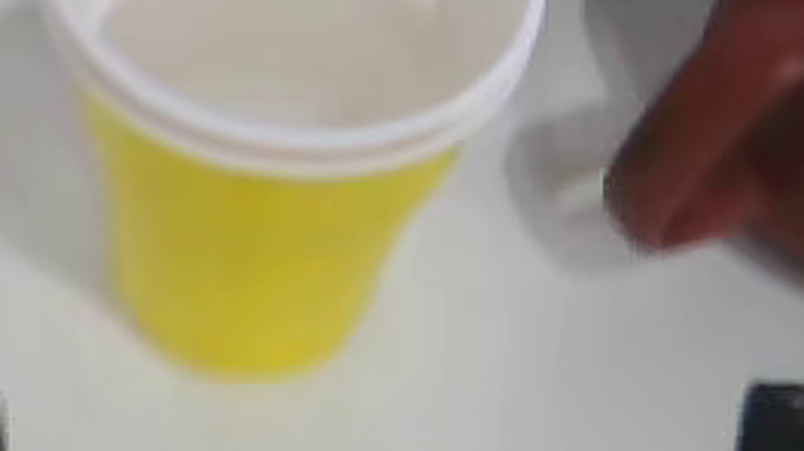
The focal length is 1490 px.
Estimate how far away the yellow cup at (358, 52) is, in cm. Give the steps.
Actual size ≈ 6.5 cm
Edges: (93, 121), (541, 6)
Apparent size = sqrt((541 - 93)^2 + (121 - 6)^2) = 463 px
Depth = focal length * actual size / apparent size = 1490 * 6.5 / 463 = 20.9 cm
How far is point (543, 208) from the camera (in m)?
0.293
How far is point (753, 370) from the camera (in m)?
0.275
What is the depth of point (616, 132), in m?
0.309
